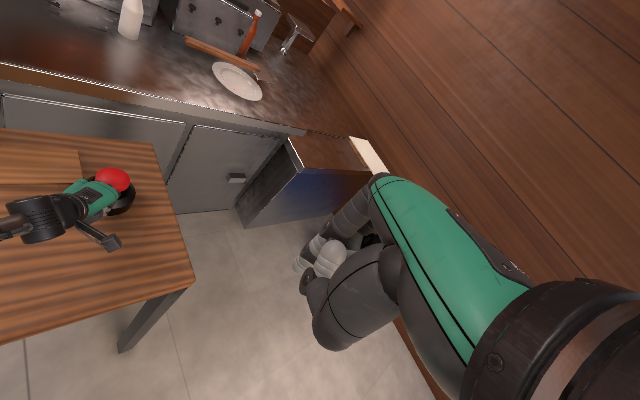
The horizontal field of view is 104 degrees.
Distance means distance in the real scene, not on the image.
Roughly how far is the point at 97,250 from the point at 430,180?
6.955 feet

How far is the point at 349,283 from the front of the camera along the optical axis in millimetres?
100

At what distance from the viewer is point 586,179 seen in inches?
60.71

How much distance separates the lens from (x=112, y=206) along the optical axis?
59.8 cm

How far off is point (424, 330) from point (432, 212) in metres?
0.045

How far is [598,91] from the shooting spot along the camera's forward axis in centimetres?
148.9

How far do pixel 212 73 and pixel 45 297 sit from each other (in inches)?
37.21

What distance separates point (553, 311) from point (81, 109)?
108.8cm

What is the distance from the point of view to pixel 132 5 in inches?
31.95

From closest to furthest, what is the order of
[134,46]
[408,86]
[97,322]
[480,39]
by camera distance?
[134,46] < [97,322] < [480,39] < [408,86]

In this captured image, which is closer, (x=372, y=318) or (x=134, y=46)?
(x=372, y=318)

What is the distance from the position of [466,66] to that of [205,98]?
6.247ft

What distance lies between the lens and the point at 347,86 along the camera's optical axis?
2580 millimetres

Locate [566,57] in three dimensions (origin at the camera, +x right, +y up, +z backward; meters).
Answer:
(1.520, 0.879, -1.565)

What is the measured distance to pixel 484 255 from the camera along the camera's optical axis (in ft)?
0.268

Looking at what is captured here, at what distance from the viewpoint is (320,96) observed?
2088 mm

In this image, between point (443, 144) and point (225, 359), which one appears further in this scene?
point (443, 144)

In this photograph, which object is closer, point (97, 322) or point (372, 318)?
point (372, 318)

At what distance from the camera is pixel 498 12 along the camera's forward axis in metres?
1.765

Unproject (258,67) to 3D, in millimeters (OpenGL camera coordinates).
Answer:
(-299, 644, -1233)

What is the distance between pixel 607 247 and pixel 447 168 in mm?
1015

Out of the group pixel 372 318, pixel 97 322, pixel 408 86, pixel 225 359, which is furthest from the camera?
pixel 408 86

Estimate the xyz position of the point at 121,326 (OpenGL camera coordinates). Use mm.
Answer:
(-929, -592, -1187)
